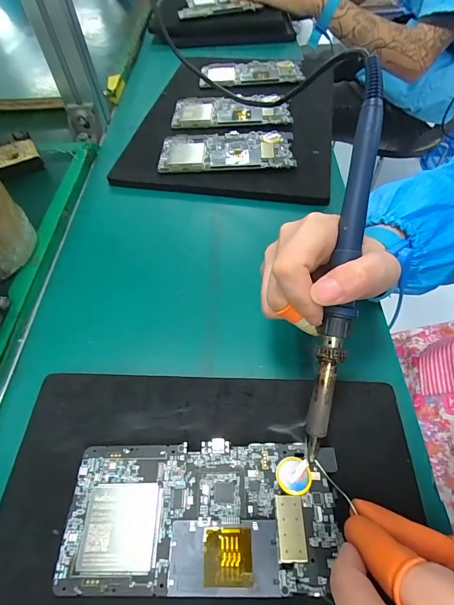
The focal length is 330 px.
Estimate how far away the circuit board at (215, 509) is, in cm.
19.1
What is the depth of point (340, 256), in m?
0.19
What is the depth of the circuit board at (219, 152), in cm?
39.3
